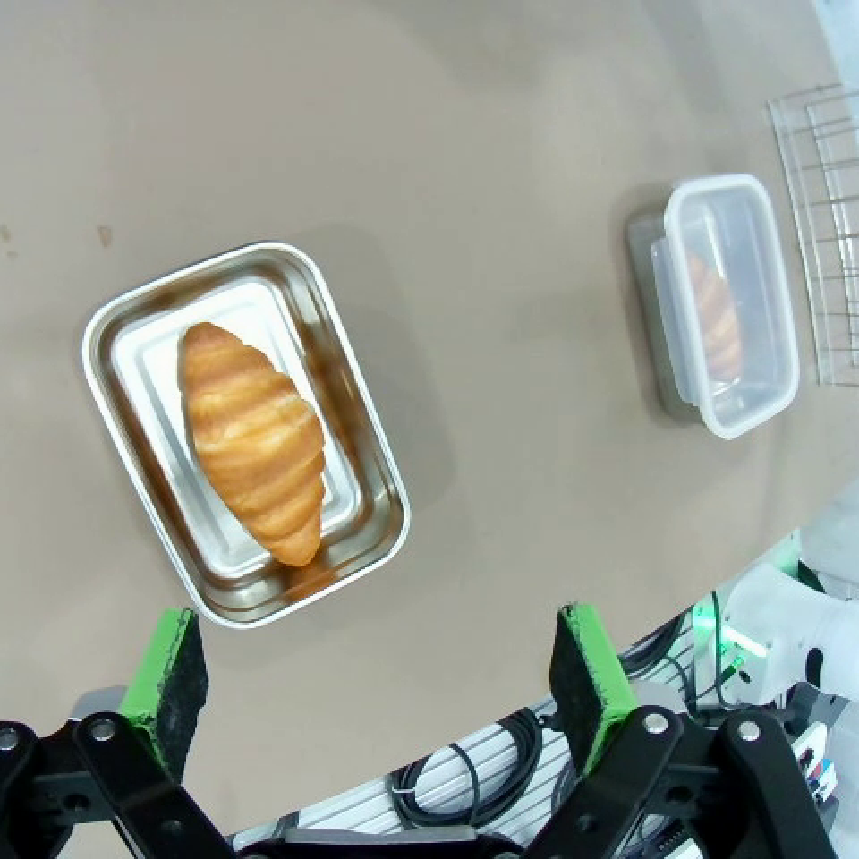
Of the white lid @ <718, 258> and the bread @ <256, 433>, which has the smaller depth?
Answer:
The bread.
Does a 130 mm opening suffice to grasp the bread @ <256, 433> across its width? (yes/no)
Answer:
Yes.
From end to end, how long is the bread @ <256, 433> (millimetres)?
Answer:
126 mm.
